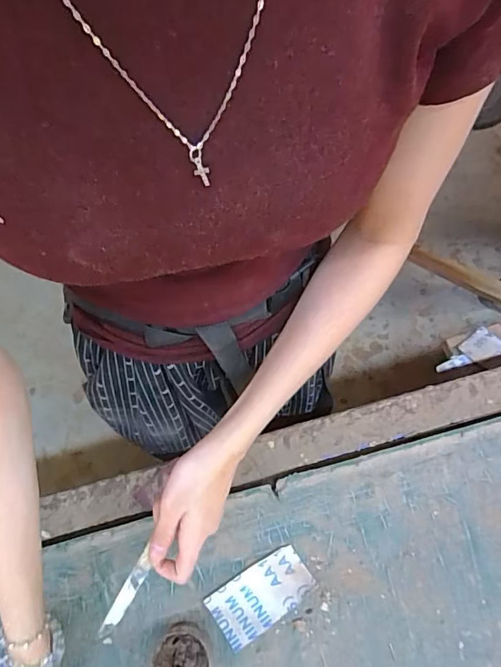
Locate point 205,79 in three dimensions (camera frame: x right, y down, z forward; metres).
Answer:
(-0.016, -0.085, 0.165)

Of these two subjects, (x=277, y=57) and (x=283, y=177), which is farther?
(x=283, y=177)

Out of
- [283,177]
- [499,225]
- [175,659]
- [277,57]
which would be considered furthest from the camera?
[499,225]

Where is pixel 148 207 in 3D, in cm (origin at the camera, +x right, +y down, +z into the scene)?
(-4.1, -5.0, 19.1)

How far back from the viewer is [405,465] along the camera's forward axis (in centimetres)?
49.4

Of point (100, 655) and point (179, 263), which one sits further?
point (100, 655)

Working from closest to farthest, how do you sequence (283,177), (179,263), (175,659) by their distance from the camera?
(283,177)
(179,263)
(175,659)

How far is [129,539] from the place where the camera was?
1.465 ft

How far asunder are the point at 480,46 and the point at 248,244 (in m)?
0.130

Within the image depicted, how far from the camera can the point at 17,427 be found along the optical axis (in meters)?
0.336

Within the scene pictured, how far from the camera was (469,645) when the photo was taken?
1.438 feet

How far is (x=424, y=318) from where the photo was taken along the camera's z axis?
1401 mm

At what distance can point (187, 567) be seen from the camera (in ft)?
1.194

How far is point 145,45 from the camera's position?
0.502ft

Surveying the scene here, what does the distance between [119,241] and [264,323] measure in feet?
0.687

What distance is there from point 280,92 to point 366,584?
0.454 meters

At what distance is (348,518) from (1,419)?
0.345 m

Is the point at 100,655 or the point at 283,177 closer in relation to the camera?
the point at 283,177

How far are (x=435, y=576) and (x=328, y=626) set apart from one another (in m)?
0.121

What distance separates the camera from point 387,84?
190 millimetres

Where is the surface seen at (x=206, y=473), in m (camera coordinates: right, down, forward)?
(-0.035, 0.111, 0.357)

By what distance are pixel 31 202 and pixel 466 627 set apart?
519 mm

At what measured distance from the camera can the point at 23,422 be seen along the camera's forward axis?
34.2 centimetres
